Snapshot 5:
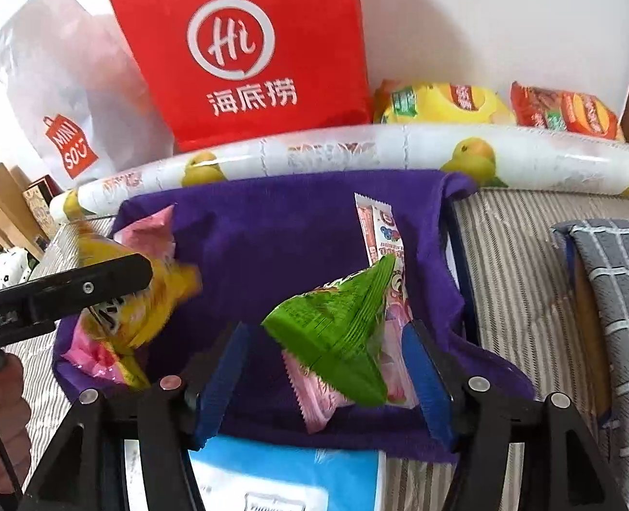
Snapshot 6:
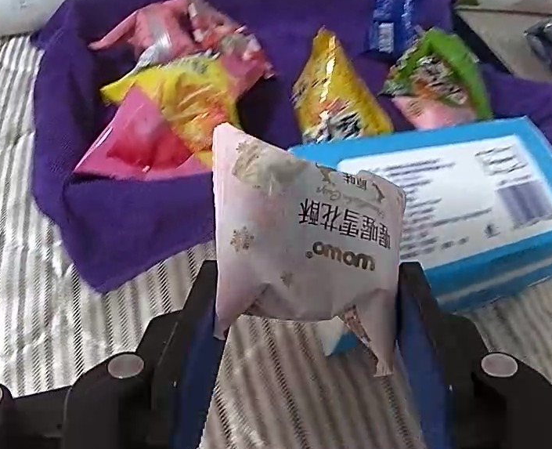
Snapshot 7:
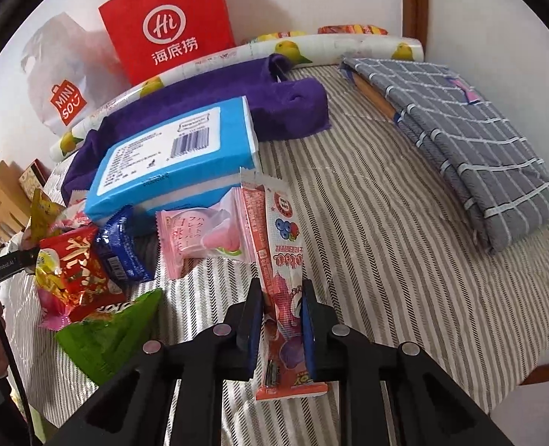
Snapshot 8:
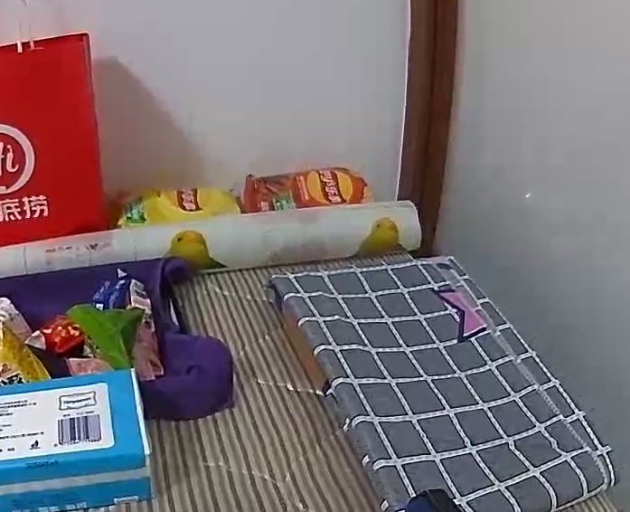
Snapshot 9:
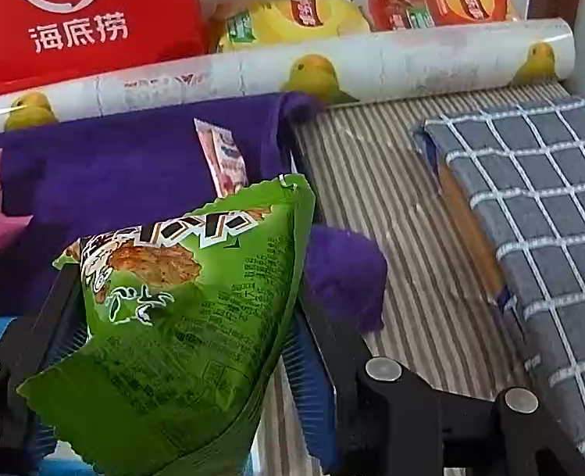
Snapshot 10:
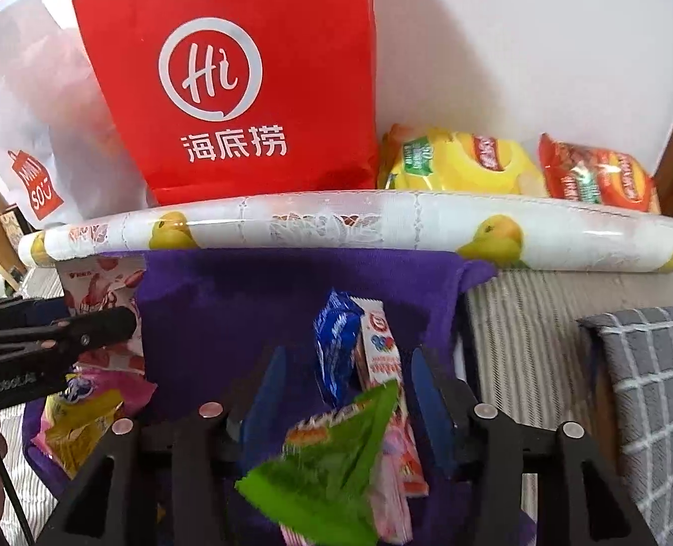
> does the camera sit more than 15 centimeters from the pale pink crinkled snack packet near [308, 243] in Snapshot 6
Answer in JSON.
{"value": false}
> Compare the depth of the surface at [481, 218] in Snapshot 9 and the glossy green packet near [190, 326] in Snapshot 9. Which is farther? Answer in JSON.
{"value": "surface at [481, 218] in Snapshot 9"}
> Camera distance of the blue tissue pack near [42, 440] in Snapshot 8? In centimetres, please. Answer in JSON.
{"value_cm": 32.6}
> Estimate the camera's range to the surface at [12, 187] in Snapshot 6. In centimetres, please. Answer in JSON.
{"value_cm": 26.8}
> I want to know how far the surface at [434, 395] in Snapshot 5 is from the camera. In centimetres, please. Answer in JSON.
{"value_cm": 7.7}
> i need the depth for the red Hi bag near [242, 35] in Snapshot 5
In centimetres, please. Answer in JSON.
{"value_cm": 20.0}
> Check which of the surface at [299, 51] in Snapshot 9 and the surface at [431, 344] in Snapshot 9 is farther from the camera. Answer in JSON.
{"value": "surface at [299, 51] in Snapshot 9"}
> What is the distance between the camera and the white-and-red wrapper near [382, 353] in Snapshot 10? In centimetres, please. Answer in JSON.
{"value_cm": 16.4}
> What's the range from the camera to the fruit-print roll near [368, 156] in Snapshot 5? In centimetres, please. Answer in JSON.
{"value_cm": 23.4}
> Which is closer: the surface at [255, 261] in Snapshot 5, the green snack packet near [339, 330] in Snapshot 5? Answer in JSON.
{"value": "green snack packet near [339, 330] in Snapshot 5"}
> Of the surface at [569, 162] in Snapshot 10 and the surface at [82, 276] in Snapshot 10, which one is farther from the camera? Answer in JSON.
{"value": "surface at [569, 162] in Snapshot 10"}
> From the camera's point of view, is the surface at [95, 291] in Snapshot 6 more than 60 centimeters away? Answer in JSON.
{"value": false}
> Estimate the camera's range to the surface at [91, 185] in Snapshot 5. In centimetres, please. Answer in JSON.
{"value_cm": 30.5}
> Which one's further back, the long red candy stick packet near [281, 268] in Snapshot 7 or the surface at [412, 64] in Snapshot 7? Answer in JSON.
{"value": "surface at [412, 64] in Snapshot 7"}
